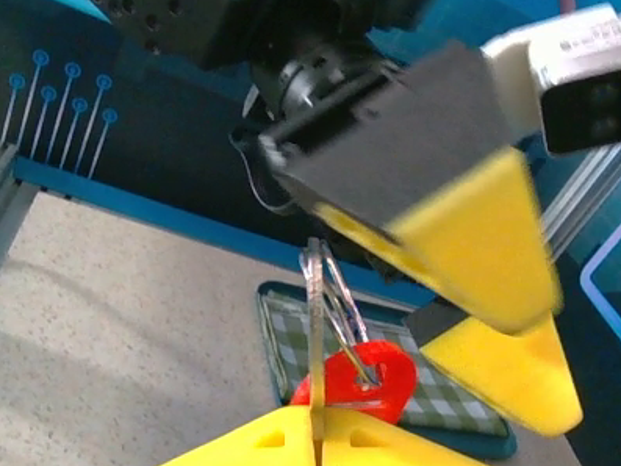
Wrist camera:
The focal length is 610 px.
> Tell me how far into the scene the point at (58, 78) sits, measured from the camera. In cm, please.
approximately 71.1 cm
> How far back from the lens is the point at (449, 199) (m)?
approximately 0.139 m
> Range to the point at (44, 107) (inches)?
approximately 28.7 in
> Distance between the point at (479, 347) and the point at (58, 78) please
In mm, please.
approximately 634 mm
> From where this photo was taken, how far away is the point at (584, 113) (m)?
approximately 0.213 m
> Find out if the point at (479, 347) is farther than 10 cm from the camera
yes
